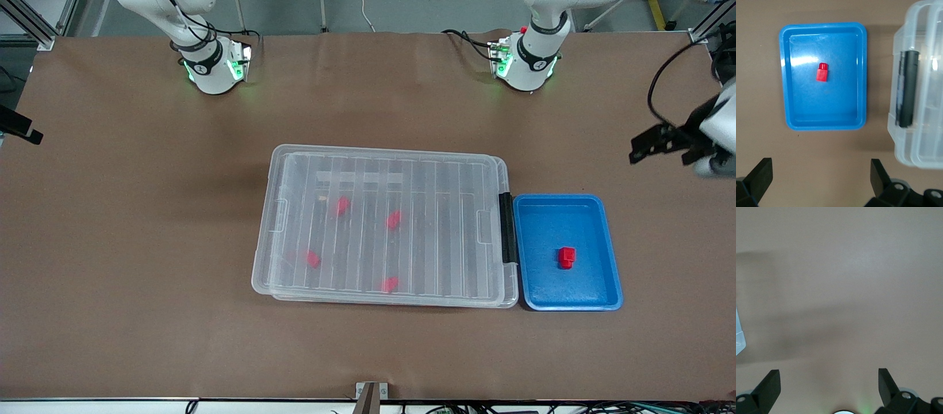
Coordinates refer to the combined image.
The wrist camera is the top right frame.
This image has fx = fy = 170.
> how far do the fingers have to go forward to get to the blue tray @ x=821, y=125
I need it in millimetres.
403
